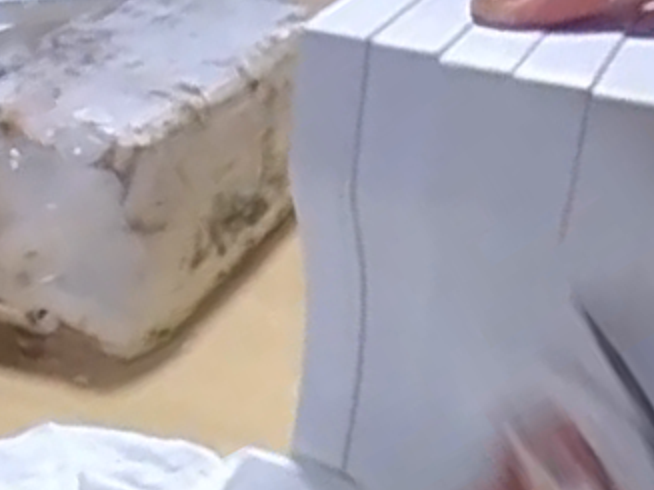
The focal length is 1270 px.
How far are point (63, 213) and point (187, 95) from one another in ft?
0.237

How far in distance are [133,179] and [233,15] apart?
0.156 metres

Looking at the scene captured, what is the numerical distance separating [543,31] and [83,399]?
25.3cm

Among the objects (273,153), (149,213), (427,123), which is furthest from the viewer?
(273,153)

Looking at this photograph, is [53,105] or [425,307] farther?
[53,105]

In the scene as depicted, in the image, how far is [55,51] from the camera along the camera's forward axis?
1.718 feet

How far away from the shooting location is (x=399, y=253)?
288 millimetres

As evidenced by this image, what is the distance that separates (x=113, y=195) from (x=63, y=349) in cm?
7.1

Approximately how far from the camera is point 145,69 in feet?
1.668

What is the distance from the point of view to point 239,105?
522 millimetres

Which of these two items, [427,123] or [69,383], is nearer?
[427,123]

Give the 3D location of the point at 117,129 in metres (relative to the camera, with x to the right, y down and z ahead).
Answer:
(-0.076, -0.042, 0.459)

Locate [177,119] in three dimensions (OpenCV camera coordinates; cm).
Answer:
(-5.6, -4.8, 47.7)

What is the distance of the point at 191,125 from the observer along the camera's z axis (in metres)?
0.480

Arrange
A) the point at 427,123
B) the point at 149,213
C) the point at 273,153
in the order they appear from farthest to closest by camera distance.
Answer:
the point at 273,153 → the point at 149,213 → the point at 427,123

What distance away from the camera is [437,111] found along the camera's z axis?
10.83 inches

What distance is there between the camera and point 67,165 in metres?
0.454

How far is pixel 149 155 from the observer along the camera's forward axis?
0.460m

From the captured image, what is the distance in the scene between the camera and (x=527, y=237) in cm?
28.2

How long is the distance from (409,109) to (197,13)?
33.4 cm

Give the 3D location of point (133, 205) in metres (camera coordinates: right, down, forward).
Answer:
(-0.071, -0.015, 0.463)
